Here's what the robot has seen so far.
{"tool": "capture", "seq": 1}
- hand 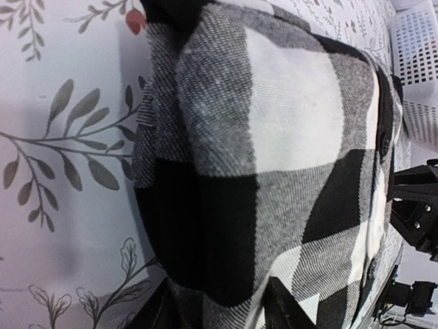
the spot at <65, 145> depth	0.068 m
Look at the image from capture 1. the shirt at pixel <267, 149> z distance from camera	0.062 m
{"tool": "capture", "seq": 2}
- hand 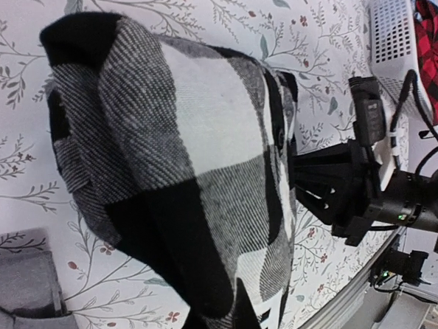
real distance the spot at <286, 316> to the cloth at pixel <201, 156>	0.366 m
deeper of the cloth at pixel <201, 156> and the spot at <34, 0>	The spot at <34, 0>
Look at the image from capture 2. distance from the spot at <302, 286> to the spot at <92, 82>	0.379 m
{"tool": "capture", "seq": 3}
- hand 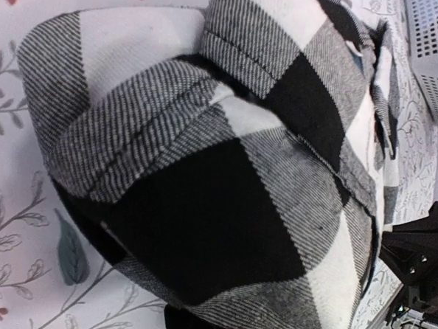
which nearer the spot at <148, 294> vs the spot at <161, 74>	The spot at <161, 74>
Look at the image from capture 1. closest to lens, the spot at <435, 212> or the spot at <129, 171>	The spot at <129, 171>
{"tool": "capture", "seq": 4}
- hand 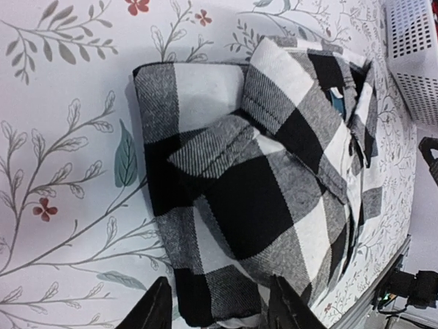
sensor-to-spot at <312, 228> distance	0.128 m
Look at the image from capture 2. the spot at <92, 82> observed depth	0.055 m
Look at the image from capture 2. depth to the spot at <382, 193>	0.179 m
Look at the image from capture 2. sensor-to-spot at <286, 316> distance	0.324 m
